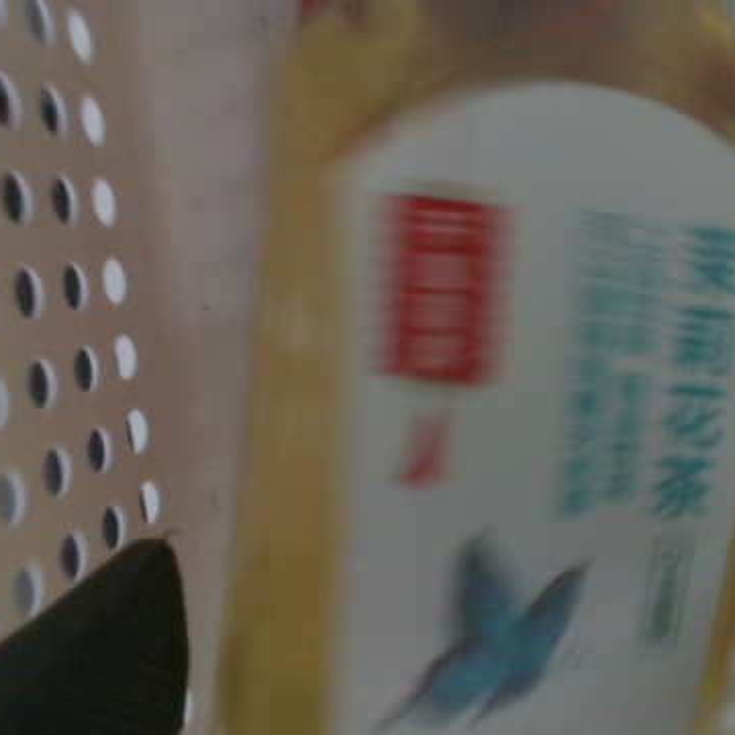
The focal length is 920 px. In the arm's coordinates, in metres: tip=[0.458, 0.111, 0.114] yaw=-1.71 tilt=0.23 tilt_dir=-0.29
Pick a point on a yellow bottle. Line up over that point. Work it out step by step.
Yellow bottle: pixel (525, 388)
Going straight down, the gripper lands at: (463, 602)
Offset right in the image ≈ 0.009 m
Offset up in the image ≈ 0.028 m
Image right, in the arm's axes = (cos(yaw), sin(yaw)) = (cos(-1.71), sin(-1.71)) = (-0.139, -0.990)
Image up, in the arm's axes = (-sin(yaw), cos(yaw)) = (0.990, -0.139)
Move = offset right · image right + offset up · image up = 0.009 · (-0.139, -0.990) + 0.028 · (0.990, -0.139) = (0.026, -0.013) m
Goal = tip + move = (0.458, 0.111) + (0.026, -0.013) = (0.484, 0.098) m
Distance to move = √(0.026² + (-0.013)²) = 0.029 m
Lined up to begin with (within 0.02 m)? 0.029 ≥ 0.02, so no
